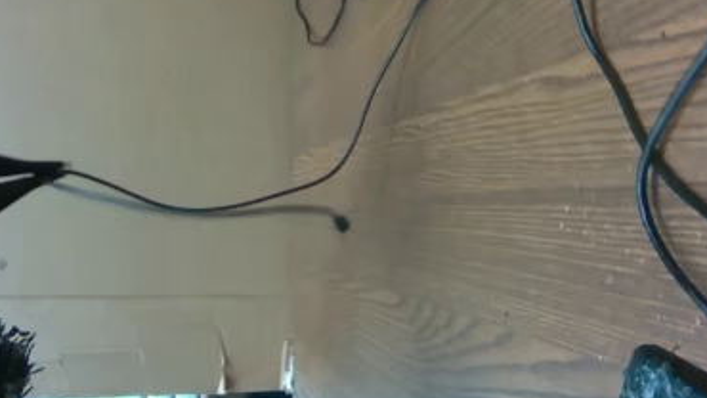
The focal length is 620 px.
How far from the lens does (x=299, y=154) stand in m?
0.98

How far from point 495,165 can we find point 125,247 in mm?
664

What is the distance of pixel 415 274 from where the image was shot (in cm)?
55.7

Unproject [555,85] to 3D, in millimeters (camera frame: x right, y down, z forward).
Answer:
(118, -67, 367)

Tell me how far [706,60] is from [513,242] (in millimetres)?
175

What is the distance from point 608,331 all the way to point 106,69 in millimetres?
827

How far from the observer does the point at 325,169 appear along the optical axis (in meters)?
0.83

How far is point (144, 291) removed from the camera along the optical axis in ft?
3.04

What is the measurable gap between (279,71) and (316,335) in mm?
428

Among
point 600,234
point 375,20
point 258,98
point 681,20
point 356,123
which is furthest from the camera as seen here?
point 258,98

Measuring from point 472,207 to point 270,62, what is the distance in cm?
63.3

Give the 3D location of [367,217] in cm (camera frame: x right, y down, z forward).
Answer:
(1.5, 1.8, 67.6)

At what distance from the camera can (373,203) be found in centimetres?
65.7

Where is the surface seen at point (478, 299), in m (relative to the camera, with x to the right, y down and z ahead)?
(0.089, 0.071, 0.456)

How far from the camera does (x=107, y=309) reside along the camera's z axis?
90.8 cm

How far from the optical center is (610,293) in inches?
12.95

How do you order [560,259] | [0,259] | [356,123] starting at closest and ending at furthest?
[560,259] → [356,123] → [0,259]

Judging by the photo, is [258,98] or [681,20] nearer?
[681,20]

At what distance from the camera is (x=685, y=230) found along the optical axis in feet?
0.93

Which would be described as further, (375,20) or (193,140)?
(193,140)

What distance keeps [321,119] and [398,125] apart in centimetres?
26.9

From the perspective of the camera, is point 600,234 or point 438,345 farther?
point 438,345

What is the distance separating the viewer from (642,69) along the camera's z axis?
11.91 inches
